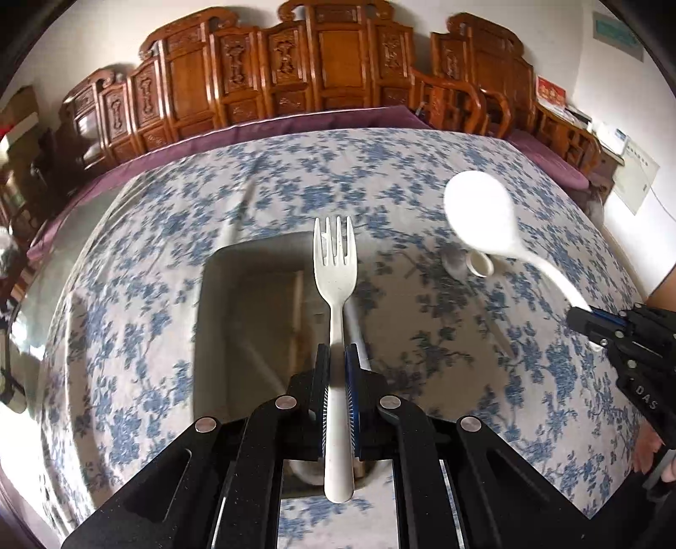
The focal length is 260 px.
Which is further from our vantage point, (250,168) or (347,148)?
(347,148)

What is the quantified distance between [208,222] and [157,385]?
23.6 centimetres

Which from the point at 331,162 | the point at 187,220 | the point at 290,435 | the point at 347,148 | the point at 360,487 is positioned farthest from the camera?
the point at 347,148

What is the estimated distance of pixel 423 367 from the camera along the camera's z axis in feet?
0.687

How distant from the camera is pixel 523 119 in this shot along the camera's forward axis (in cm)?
97.4

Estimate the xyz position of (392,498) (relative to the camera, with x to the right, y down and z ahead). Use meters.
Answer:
(0.041, 0.159, 0.144)

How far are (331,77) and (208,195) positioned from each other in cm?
94.0

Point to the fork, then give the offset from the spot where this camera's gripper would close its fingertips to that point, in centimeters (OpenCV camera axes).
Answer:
(335,270), offset (-0.1, -4.5, 2.9)

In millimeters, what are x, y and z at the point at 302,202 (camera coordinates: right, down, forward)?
(-49, -120, 349)

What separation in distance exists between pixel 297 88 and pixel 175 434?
48.72 inches

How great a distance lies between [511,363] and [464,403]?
0.067m

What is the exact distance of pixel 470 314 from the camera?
23.8cm

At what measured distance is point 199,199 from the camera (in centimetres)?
37.3

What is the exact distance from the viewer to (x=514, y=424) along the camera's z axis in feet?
0.551

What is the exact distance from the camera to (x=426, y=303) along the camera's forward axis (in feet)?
0.813

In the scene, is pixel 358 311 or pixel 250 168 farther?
pixel 250 168

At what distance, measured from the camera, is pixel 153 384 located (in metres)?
0.196

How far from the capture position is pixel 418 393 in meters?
0.196
